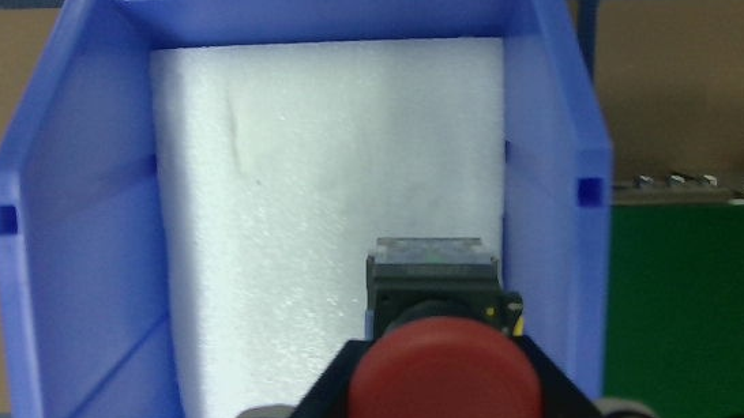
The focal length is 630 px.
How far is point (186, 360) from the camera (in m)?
0.329
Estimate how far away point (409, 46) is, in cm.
31.0
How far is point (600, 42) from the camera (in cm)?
34.4
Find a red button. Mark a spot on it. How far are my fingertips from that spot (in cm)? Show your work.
Where the fingertips would meet: at (434, 370), depth ≈ 16.0 cm
Red button: at (443, 392), depth ≈ 12.1 cm
Ahead = object depth - fingertip depth = 12.1 - 16.0 = -3.9 cm
Right of the fingertips ≈ -0.1 cm
Down from the fingertips ≈ -1.0 cm
Distance = √(ahead² + right² + down²) = √((-3.9)² + (-0.1)² + (-1.0)²) = 4.0 cm
